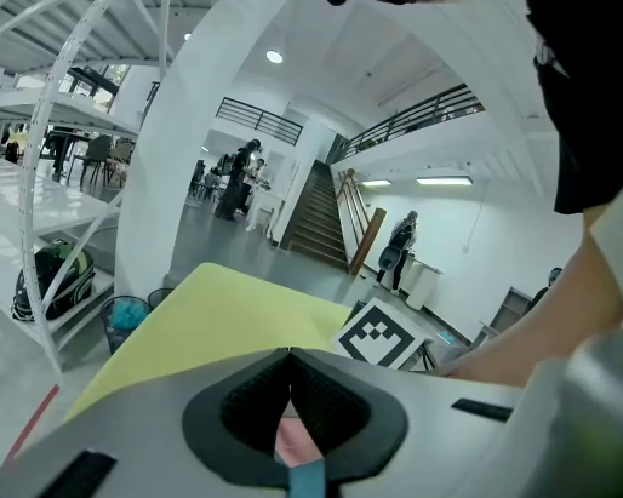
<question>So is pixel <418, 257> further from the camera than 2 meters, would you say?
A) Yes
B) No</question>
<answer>A) Yes</answer>
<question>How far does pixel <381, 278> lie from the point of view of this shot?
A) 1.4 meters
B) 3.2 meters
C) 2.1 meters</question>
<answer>B) 3.2 meters</answer>
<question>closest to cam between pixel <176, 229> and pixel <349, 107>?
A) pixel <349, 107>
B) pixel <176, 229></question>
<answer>B) pixel <176, 229></answer>
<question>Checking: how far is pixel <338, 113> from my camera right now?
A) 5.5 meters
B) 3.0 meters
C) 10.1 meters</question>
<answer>A) 5.5 meters</answer>
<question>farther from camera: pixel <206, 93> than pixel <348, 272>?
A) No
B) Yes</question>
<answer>A) No</answer>
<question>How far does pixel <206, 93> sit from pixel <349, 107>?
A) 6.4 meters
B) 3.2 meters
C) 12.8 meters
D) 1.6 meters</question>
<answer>A) 6.4 meters</answer>
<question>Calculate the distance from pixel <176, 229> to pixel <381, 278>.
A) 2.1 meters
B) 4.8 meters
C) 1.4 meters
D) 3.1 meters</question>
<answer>D) 3.1 meters</answer>
